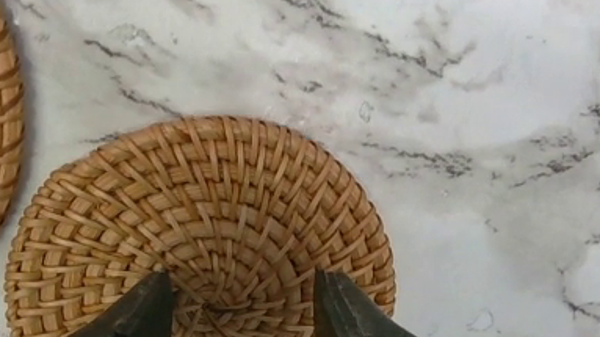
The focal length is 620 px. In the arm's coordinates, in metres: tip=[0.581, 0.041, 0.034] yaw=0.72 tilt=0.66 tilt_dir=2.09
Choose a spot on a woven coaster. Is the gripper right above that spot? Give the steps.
Woven coaster: at (198, 234)
Spot straight below the gripper: (240, 276)
Offset right in the picture ≈ -0.011 m
Offset up in the picture ≈ 0.011 m
Picture right, in the arm's axes = (cos(yaw), sin(yaw)) = (cos(0.72), sin(0.72)) = (0.752, 0.659)
Picture up, in the arm's axes = (-sin(yaw), cos(yaw)) = (-0.659, 0.752)
Move = offset right * picture right + offset up * picture up = -0.011 * (0.752, 0.659) + 0.011 * (-0.659, 0.752) = (-0.016, 0.001) m
Goal = tip + move = (0.581, 0.041) + (-0.016, 0.001) = (0.565, 0.042) m
Length of the move = sqrt((-0.016)^2 + 0.001^2) = 0.016 m
Lined up (within 0.02 m)? 0.016 < 0.02, so yes
